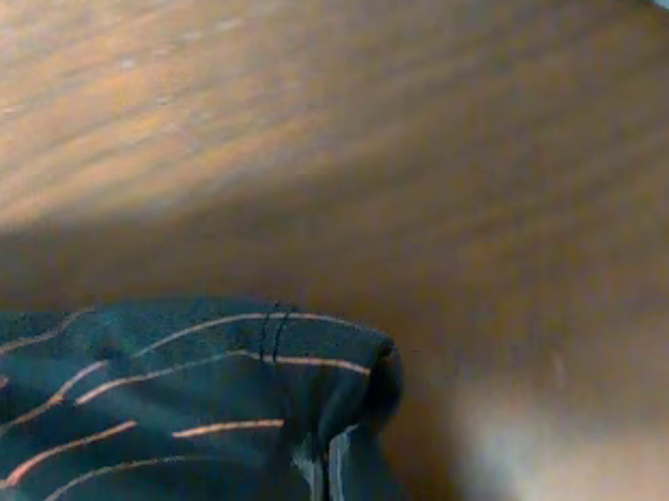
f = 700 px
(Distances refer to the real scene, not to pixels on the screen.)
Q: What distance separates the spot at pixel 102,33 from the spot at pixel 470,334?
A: roughly 102 mm
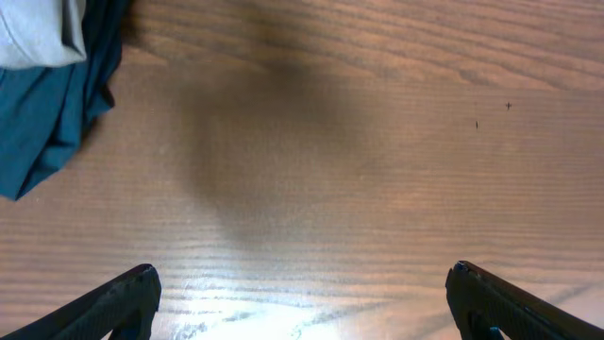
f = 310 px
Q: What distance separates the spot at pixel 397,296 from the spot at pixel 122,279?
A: roughly 217 mm
